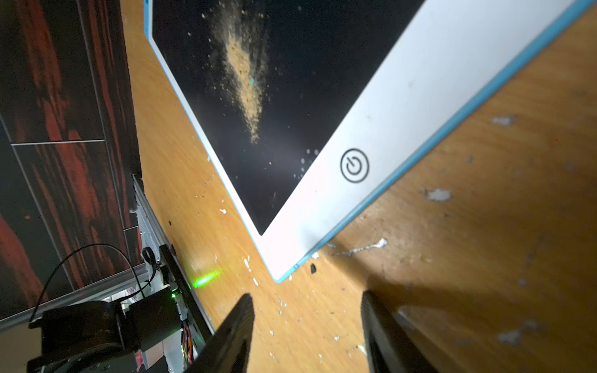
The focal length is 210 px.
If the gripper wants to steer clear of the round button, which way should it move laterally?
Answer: left
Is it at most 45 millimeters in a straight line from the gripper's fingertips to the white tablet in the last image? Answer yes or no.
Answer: No.
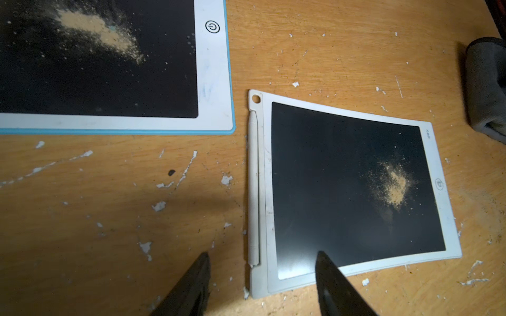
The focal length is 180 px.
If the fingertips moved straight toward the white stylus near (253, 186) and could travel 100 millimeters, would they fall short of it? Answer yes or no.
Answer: No.
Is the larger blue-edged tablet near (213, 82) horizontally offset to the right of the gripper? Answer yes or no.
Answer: No.
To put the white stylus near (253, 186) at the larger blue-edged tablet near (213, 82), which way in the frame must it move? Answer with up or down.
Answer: up
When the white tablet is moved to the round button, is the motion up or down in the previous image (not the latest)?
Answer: down
